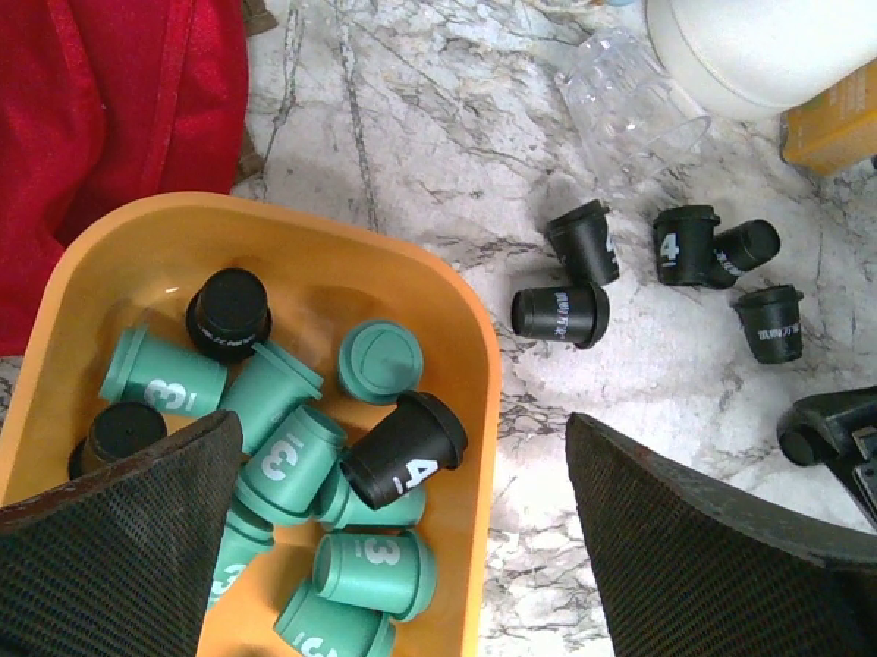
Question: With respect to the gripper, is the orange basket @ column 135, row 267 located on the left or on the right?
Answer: Left.

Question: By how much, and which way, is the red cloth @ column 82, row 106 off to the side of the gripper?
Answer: Left: 12.8 centimetres.

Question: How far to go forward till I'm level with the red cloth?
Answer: 14.8 centimetres.

